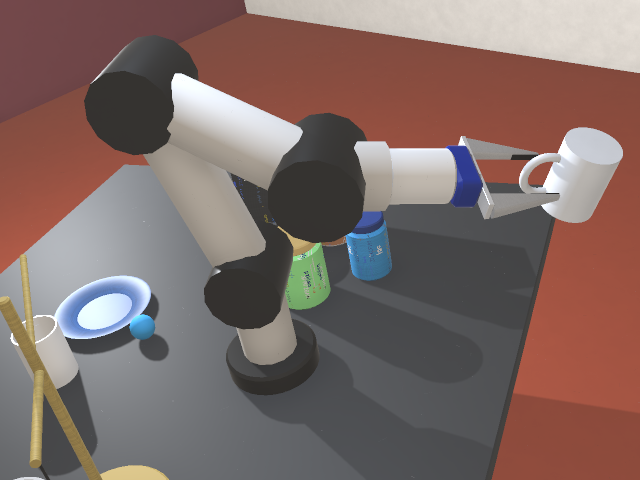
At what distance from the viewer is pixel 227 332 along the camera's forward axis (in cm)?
117.1

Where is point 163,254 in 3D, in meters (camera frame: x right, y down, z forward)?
(-0.293, 0.027, 1.391)

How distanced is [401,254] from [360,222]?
0.134 meters

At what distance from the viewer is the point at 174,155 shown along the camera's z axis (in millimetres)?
867

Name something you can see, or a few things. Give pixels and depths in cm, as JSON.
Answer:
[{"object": "ball", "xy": [142, 327], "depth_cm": 116.6}, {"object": "mug", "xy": [576, 173], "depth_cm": 83.4}]

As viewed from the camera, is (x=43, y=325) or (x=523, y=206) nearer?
(x=523, y=206)

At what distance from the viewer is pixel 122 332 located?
1.216 metres

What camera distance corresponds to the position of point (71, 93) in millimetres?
4143

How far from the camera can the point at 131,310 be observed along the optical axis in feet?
4.105

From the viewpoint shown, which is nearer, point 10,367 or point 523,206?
point 523,206

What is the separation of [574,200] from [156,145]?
1.583ft

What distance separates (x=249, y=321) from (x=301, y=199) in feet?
0.864

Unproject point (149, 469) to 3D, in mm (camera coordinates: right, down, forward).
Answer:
(-217, 293, 948)

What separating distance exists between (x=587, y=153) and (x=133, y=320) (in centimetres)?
72.2

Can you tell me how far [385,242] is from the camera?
1187 millimetres

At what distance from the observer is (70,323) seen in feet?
4.082

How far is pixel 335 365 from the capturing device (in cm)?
106.8

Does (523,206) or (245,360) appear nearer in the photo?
(523,206)
